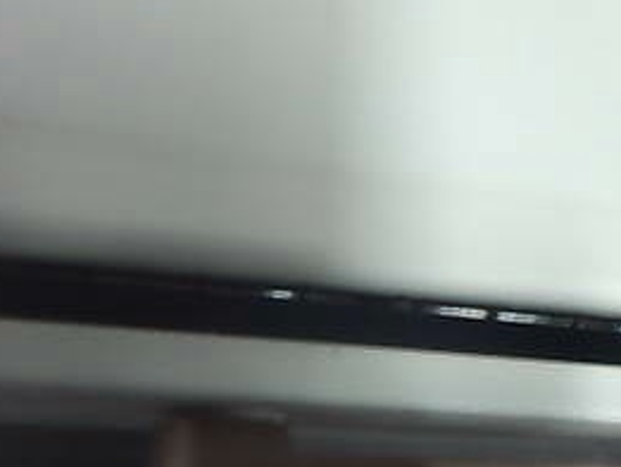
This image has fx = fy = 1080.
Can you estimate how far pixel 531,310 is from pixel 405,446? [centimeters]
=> 2.4
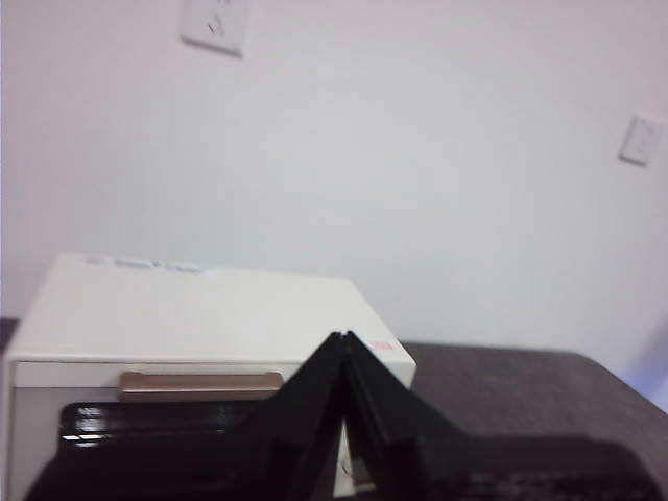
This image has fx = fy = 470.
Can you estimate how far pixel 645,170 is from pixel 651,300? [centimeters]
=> 36.2
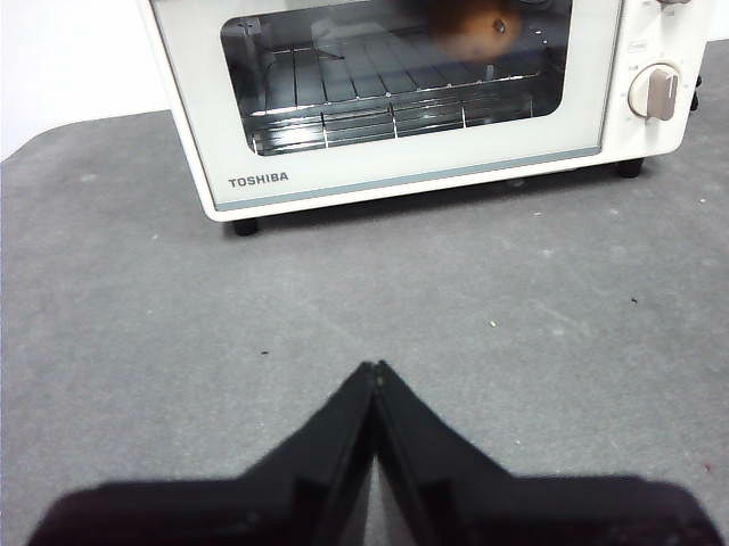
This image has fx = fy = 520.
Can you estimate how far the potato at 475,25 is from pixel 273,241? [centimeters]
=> 20.7
